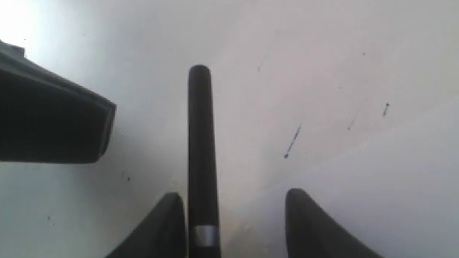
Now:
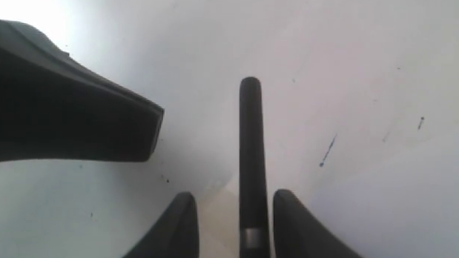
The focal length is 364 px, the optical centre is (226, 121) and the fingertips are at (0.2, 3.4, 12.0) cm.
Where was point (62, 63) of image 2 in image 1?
out of view
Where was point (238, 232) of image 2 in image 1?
[188, 230]
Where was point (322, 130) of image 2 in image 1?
[286, 120]
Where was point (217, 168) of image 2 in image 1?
[179, 164]
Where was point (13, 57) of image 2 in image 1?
out of view
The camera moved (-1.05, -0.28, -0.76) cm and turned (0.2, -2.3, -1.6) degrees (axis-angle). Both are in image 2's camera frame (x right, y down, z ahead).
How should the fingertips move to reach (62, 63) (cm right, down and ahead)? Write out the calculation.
In image 1: out of view, so can't triangulate
Estimated depth ≈ 12.6 cm
Right of the camera = (x - centre x) × depth / focal length = (62 - 226) × 12.6 / 364 = -5.7 cm
Down from the camera = (y - centre y) × depth / focal length = (63 - 121) × 12.6 / 364 = -2.0 cm
From the fingertips = (right, down, depth) - fingertips = (-5.7, -2.0, 12.6) - (0.2, 3.4, 12.0) = (-5.9, -5.4, 0.6) cm
Between the fingers? no
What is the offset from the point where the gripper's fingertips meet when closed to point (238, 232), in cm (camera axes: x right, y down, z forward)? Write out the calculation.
In image 1: (188, 230)
Lens distortion: small
Corrected for the turn = (188, 230) rotated by (-0.2, 2.3, 1.6) degrees = (200, 230)
Shift in x = 200 - 238 = -38 px
Pixels from centre = 200 - 226 = -26 px
Depth = (focal length × move right - pixels from centre × move ahead) / shift = (364 × (-1.05) - (-26) × (-0.76)) / (-38) = (-382.2 - 19.76) / (-38) = -401.96 / (-38) = 10.6 cm
Right of the camera = (x - centre x) × depth / focal length = (238 - 226) × 10.6 / 364 = 0.3 cm
Down from the camera = (y - centre y) × depth / focal length = (232 - 121) × 10.6 / 364 = 3.2 cm
From the fingertips = (right, down, depth) - fingertips = (0.3, 3.2, 10.6) - (0.2, 3.4, 12.0) = (0.1, -0.2, -1.4) cm
Between the fingers? yes
